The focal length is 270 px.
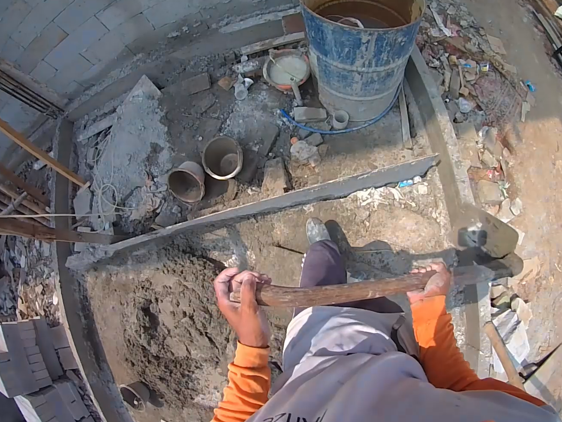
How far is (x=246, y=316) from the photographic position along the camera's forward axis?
387mm

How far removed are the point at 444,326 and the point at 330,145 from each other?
56.96 inches

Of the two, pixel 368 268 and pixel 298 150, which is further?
pixel 298 150

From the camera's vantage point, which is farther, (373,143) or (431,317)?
(373,143)

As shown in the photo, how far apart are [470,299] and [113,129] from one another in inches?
116.64

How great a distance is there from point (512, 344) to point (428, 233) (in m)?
0.91

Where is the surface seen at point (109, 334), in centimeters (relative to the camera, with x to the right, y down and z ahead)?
(-153.2, 107.6, 176.8)

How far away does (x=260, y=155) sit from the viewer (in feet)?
5.50

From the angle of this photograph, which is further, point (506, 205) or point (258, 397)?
point (506, 205)

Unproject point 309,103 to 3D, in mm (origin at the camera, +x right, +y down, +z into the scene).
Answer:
(196, -777, 1787)

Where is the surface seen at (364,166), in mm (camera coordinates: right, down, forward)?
(542, -292, 1636)

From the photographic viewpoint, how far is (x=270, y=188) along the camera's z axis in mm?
1579

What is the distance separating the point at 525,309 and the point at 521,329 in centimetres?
44.9

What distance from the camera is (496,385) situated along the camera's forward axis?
0.800ft

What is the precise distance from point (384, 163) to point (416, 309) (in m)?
1.37

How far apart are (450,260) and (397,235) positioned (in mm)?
402

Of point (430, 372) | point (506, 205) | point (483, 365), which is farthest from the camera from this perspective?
point (506, 205)

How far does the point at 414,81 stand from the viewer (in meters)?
1.44

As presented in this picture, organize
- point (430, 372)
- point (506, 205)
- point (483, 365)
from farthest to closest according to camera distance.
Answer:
point (506, 205)
point (483, 365)
point (430, 372)

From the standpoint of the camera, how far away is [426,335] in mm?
391

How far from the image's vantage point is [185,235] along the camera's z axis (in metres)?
1.63

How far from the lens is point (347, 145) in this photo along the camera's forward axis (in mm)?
1678

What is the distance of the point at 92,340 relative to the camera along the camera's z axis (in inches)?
69.21
